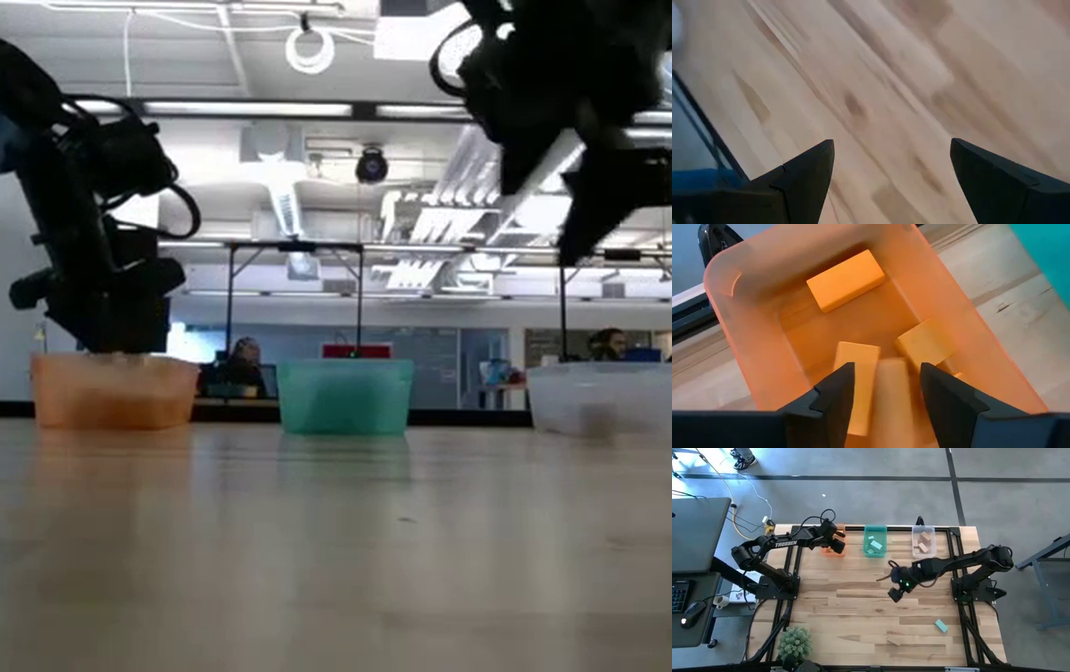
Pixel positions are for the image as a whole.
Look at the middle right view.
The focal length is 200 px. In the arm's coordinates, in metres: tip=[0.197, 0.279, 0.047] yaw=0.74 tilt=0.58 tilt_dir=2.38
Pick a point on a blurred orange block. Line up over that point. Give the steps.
Blurred orange block: at (891, 404)
Where the gripper would land: (889, 375)
Error right in the image ≈ 0.001 m
Error up in the image ≈ -0.018 m
Image right, in the arm's axes = (cos(yaw), sin(yaw)) = (cos(0.74), sin(0.74)) = (0.738, 0.674)
Image up, in the arm's axes = (-sin(yaw), cos(yaw)) = (-0.674, 0.738)
Move = error right × image right + error up × image up = 0.001 × (0.738, 0.674) + (-0.018) × (-0.674, 0.738) = (0.013, -0.013) m
Target = tip + move = (0.197, 0.279) + (0.013, -0.013) = (0.210, 0.266) m
Length of the move = √(0.013² + (-0.013)²) = 0.018 m
Lined up already (within 0.02 m)? 0.018 < 0.02, so yes
